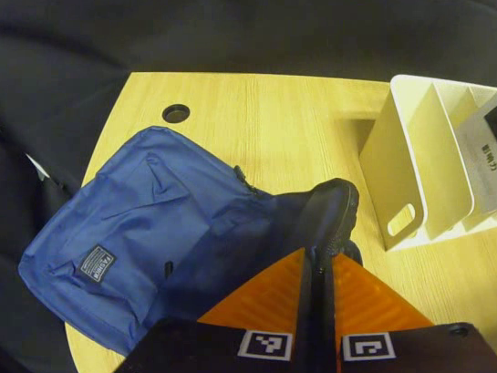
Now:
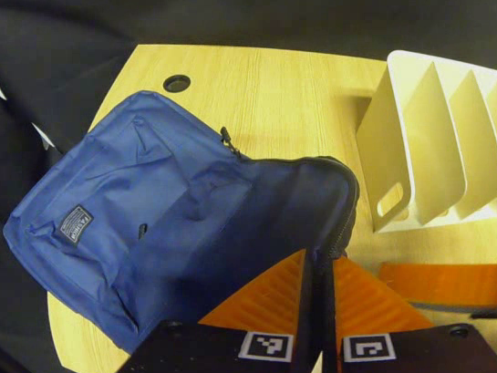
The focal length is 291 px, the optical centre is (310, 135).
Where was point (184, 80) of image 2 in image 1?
[183, 110]
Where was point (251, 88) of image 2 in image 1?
[252, 114]
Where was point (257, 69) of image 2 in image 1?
[256, 95]
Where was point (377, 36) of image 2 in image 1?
[372, 57]
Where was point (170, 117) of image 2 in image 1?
[183, 153]
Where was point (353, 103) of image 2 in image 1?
[353, 126]
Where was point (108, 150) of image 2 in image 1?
[123, 188]
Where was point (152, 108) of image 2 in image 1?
[165, 145]
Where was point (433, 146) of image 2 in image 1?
[438, 165]
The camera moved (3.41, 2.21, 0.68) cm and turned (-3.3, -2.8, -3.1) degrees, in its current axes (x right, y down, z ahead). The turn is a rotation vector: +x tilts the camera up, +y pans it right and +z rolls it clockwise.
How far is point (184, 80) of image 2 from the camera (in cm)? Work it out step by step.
In image 1: (183, 110)
Lens distortion: too large to triangulate
Depth ≈ 54.6 cm
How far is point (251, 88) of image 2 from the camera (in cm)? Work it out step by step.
In image 1: (252, 114)
Lens distortion: too large to triangulate
Depth ≈ 56.5 cm
